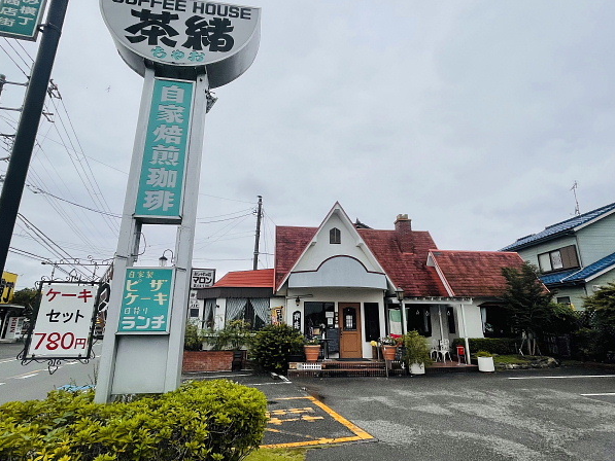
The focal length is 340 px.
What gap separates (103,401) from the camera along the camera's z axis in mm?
3494

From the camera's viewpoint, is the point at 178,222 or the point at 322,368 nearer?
the point at 178,222

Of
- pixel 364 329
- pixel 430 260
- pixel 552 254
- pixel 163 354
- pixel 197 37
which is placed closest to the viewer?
pixel 163 354

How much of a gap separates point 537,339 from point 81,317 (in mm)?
17288

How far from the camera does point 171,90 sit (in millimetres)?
4464

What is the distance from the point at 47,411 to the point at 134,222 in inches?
77.9

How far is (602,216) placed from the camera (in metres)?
20.0

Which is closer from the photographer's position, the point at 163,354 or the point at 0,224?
the point at 0,224

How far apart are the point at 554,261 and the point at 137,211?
968 inches

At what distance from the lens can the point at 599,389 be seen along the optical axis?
964cm

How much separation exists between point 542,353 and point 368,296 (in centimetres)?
880

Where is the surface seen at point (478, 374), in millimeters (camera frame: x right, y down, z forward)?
(6417, 5409, 12588)

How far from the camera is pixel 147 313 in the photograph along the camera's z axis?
148 inches

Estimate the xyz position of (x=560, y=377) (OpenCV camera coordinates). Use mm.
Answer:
(8823, 5127, 11658)

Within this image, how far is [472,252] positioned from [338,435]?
15.4 m

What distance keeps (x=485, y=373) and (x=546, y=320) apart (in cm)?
407

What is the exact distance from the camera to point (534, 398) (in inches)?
336

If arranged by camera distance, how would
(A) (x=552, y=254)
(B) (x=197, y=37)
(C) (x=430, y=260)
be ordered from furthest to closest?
(A) (x=552, y=254), (C) (x=430, y=260), (B) (x=197, y=37)

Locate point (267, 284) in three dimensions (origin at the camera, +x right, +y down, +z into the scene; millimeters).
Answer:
(-2017, 2747, 17019)

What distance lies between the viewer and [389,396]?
28.8 feet

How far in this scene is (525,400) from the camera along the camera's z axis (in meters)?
8.33

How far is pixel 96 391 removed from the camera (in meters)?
3.59
